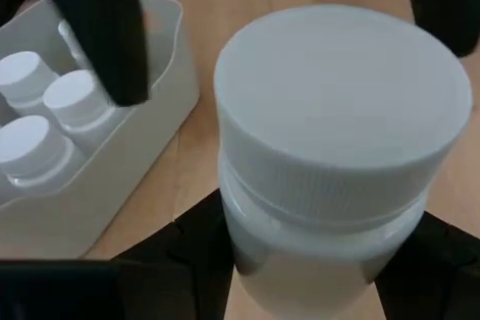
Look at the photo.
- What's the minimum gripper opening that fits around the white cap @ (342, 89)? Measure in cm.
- ~3.8 cm
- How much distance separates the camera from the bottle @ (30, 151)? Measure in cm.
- ~18.0 cm
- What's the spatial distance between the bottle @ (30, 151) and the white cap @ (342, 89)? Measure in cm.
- ~18.9 cm
